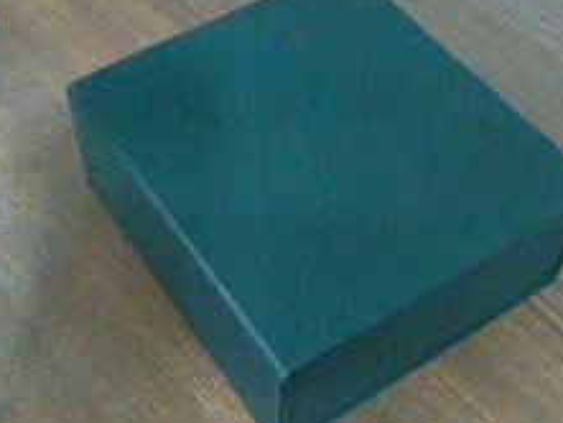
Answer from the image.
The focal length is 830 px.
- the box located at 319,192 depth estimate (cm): 39
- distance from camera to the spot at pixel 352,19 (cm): 47
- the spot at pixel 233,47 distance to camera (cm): 45
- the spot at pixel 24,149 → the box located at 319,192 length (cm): 22
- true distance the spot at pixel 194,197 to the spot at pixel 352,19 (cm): 15
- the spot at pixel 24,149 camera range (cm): 52
